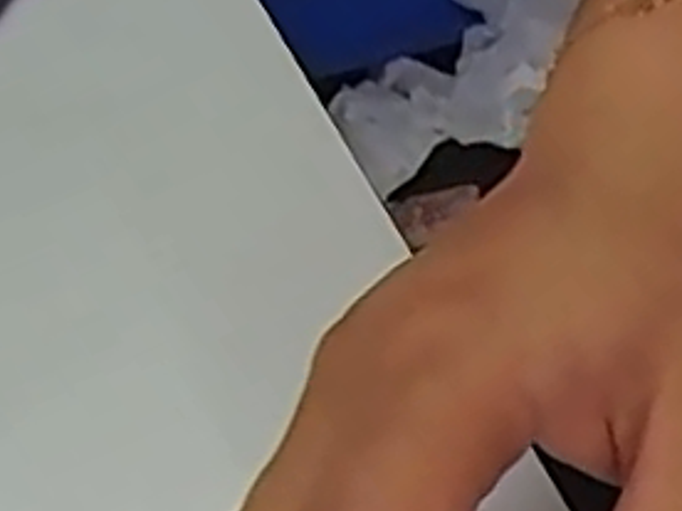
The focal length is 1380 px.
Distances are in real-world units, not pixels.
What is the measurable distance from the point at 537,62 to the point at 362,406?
0.739 m

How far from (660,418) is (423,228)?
2.584 feet

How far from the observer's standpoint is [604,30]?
0.267 metres

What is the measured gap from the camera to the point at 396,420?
176 mm

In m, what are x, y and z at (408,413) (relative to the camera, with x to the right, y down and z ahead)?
(0.009, 0.020, 0.176)

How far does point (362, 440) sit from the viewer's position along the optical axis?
7.02 inches

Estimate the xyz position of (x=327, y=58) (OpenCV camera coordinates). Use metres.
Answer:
(-0.008, -0.131, 0.925)

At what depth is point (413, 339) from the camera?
18.2 centimetres

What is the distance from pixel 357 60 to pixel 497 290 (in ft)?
2.507

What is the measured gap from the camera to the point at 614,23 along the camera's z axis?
0.266 meters

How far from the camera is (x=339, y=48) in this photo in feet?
3.024

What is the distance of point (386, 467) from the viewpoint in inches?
6.83

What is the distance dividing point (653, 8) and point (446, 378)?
11.4cm

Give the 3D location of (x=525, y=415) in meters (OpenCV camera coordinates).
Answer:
(0.024, 0.021, 0.180)

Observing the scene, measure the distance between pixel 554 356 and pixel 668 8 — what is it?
0.338ft

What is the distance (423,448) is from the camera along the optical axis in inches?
6.84

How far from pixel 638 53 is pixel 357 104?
66.8 cm

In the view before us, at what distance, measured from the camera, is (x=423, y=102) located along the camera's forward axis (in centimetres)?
91.9
